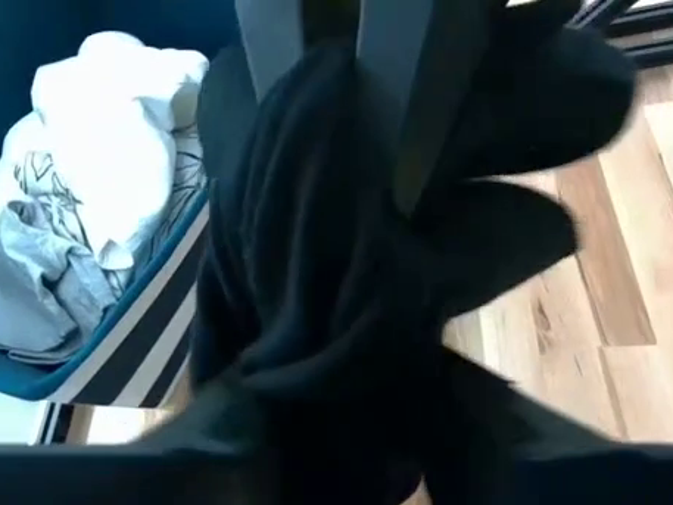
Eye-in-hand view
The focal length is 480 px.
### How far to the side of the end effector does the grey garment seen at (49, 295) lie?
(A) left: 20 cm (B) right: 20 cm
A

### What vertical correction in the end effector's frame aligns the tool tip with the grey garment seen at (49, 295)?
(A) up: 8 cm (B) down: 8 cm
B

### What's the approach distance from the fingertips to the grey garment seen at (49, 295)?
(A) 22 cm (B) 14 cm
A

